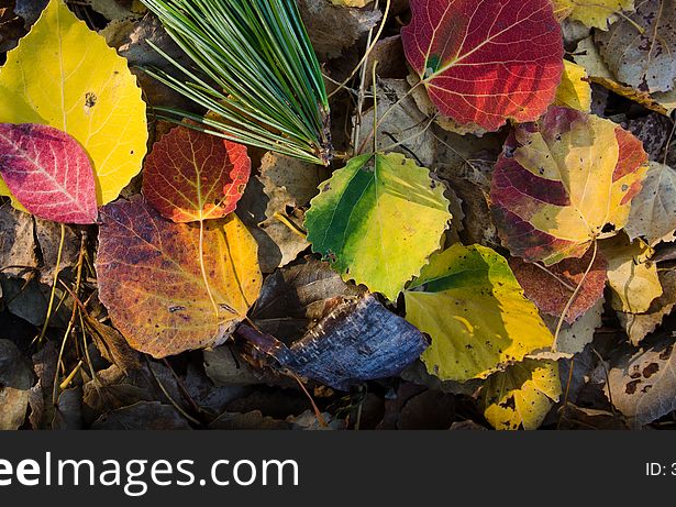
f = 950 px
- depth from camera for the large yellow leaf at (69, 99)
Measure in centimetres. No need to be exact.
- Around 31 centimetres.
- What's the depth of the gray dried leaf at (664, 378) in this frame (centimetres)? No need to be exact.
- Around 34 centimetres.
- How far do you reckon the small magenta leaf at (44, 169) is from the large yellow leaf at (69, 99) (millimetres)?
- They're about 25 millimetres apart.
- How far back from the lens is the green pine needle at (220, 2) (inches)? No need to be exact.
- That's 12 inches.
